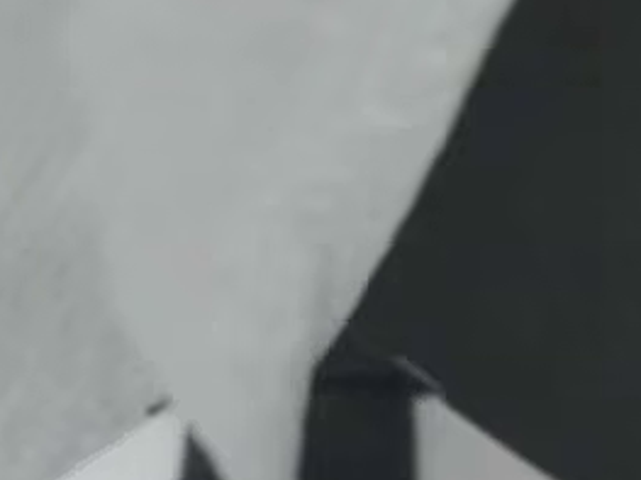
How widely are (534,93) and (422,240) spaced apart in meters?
0.053

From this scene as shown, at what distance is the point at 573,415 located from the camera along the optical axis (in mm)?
293

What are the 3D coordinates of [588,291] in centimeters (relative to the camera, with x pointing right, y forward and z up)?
(5.3, 31.2, -1.0)

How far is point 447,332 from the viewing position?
11.54 inches

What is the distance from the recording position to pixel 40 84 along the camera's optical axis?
11.25 inches

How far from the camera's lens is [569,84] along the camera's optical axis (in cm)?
34.3

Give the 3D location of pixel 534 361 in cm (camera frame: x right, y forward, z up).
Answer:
(4.1, 29.7, -2.3)

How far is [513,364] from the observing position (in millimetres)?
294

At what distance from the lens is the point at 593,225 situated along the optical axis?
323 millimetres

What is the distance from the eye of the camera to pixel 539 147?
0.329 m

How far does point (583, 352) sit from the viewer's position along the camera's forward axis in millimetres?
303

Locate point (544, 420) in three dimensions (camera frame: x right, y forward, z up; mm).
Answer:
(42, 289, -34)

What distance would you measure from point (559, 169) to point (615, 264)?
0.079 feet

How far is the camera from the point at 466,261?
305mm
